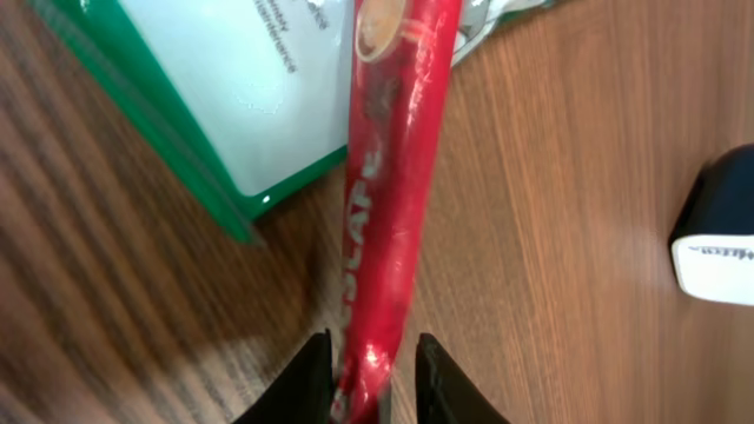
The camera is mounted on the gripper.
left-right and up-down from the gripper's centerline to the package located at x=220, y=71 ... left by 30 mm and up by 65 mm
left-right and up-down from the gripper's centerline to the red Nescafe stick located at x=404, y=34 ... right by 6 mm and up by 71 mm
forward fingertip travel left to the red Nescafe stick located at x=404, y=34 ... 8 mm
jaw tips to the package located at x=220, y=71 forward along the approach axis ... 7 mm
